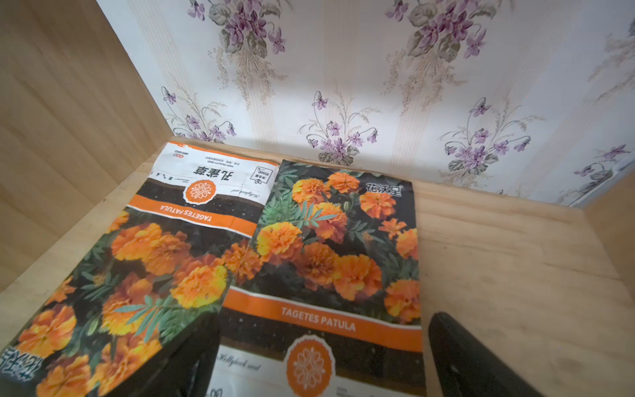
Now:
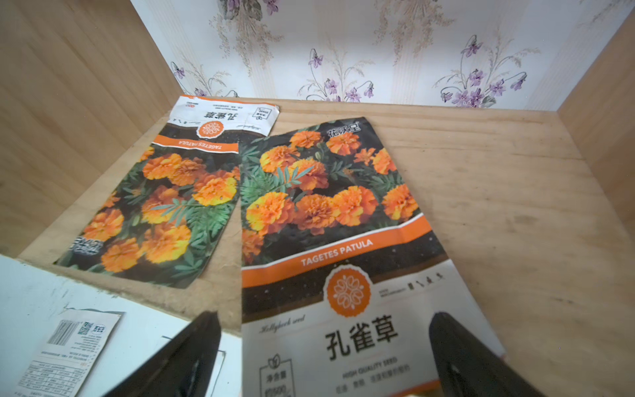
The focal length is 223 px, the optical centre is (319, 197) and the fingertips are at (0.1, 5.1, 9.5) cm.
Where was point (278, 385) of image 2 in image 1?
out of view
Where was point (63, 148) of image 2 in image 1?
[9, 215]
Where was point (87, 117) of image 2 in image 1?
[47, 173]
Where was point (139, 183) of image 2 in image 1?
[104, 265]
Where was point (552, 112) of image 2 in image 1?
[577, 209]
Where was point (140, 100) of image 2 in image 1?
[117, 144]
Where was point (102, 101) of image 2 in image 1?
[69, 152]
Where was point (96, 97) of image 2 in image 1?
[62, 149]
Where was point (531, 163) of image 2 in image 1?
[565, 279]
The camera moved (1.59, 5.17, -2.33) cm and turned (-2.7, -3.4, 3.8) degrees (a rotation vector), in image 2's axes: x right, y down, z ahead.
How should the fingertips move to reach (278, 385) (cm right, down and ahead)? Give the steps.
Match in image 1: out of view, so can't triangulate
Estimated depth ≈ 9.7 cm
Right of the camera ≈ -1.8 cm
Down from the camera ≈ 7.7 cm
From the fingertips = (right, down, depth) − fingertips = (-1.8, 7.7, 9.7) − (0.1, 5.1, 9.5) = (-1.9, 2.6, 0.2) cm
Is that point where the fingertips would close? no
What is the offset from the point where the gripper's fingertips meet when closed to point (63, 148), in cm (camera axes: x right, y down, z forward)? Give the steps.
Match in image 1: (9, 215)
Lens distortion: small
With the camera's turn undone = (9, 215) rotated by (2.7, 3.4, -3.8) degrees = (47, 222)
Disparity in y = 222 − 148 = 74 px
Pixels from centre = 222 − 197 = 25 px
Depth = (focal length × move down − pixels from centre × move ahead) ÷ disparity = (223 × 5.17 − 25 × (-2.33)) ÷ 74 = (1152.91 − (-58.25)) ÷ 74 = 1211.16 ÷ 74 = 16.4 cm
Right of the camera ≈ -19.0 cm
Down from the camera ≈ -3.3 cm
From the fingertips = (right, down, depth) − fingertips = (-19.0, -3.3, 16.4) − (0.1, 5.1, 9.5) = (-19.1, -8.4, 6.9) cm
Is that point where the fingertips would close? no
